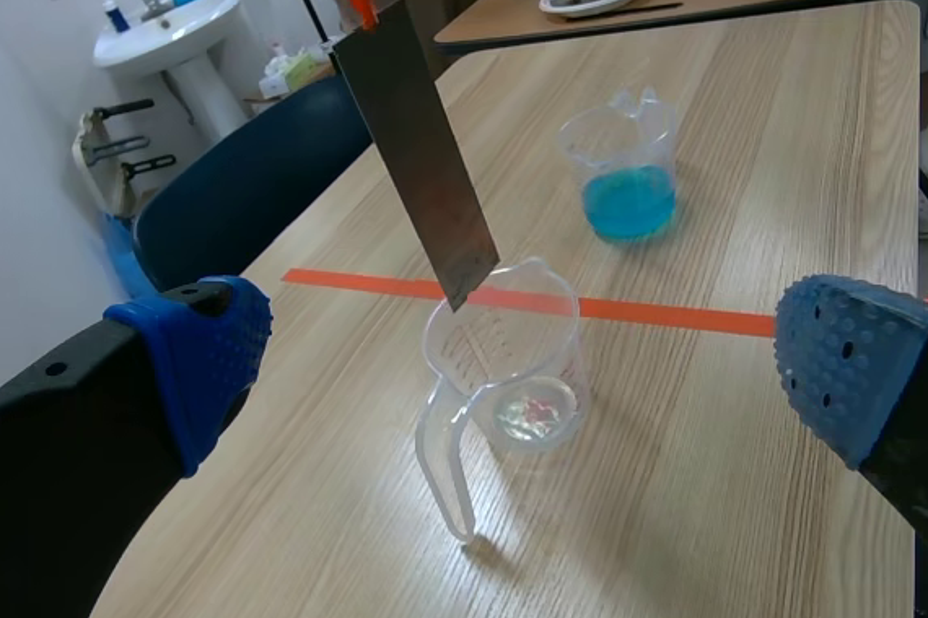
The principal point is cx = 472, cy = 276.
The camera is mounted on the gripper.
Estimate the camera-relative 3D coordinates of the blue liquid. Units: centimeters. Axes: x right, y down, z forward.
(12.3, -5.8, 50.6)

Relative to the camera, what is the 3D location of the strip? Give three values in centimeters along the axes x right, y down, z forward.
(17.7, 3.0, 42.6)

